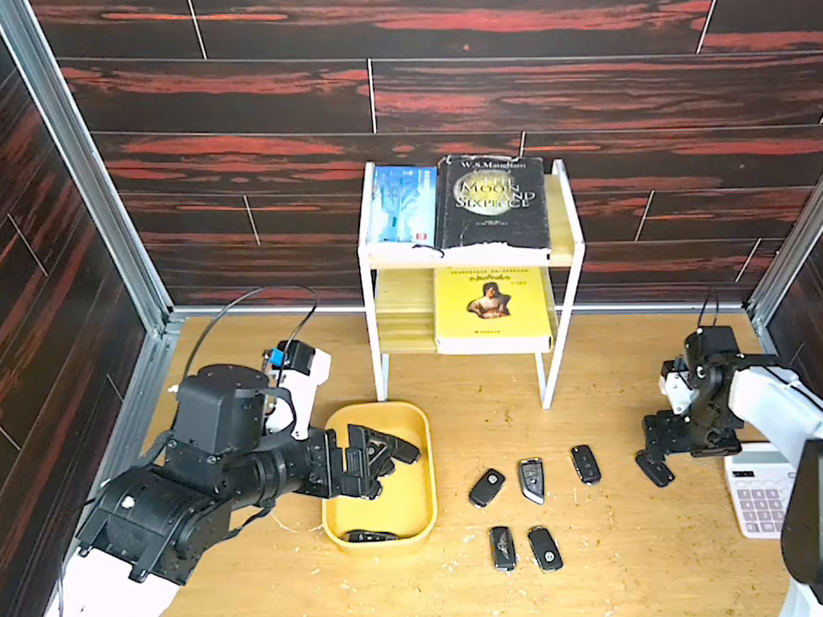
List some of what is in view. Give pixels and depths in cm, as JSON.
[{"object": "black flip car key", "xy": [485, 488], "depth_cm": 98.1}, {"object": "yellow book", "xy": [480, 308], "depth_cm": 96.7}, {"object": "black car key with logo", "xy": [545, 548], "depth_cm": 91.4}, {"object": "blue book", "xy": [409, 219], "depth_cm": 86.4}]
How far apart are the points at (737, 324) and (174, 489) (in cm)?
112.1
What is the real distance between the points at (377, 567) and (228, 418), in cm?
49.3
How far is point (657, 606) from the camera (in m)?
0.88
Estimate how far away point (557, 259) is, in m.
0.83
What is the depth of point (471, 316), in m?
0.96
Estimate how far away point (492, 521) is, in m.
0.96
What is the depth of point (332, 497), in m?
0.58
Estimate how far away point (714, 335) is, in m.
0.81
